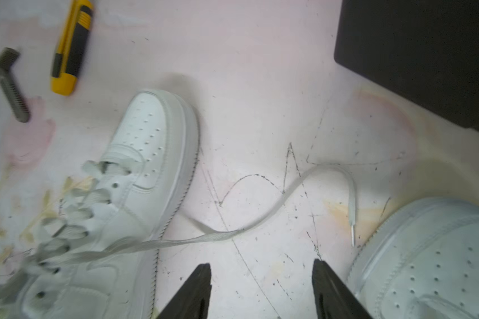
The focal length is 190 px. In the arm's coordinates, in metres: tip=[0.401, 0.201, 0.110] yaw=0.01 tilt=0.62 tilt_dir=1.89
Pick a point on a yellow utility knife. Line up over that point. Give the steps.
Yellow utility knife: pixel (74, 38)
Where the gripper would land: (282, 230)
Error right in the image ≈ -0.292 m
Error up in the image ≈ 0.236 m
Image right, in the arm's axes = (cos(yaw), sin(yaw)) = (cos(0.01), sin(0.01)) = (1.000, 0.010)
Image up, in the arm's axes = (-sin(yaw), cos(yaw)) = (-0.010, 1.000)
Move = error right × image right + error up × image up = -0.292 × (1.000, 0.010) + 0.236 × (-0.010, 1.000) = (-0.294, 0.233) m
Goal = tip + move = (0.401, 0.201) + (-0.294, 0.233) = (0.107, 0.434) m
Distance to move = √((-0.294)² + 0.233²) = 0.375 m
Lined up before moving (within 0.02 m)? 0.375 ≥ 0.02, so no
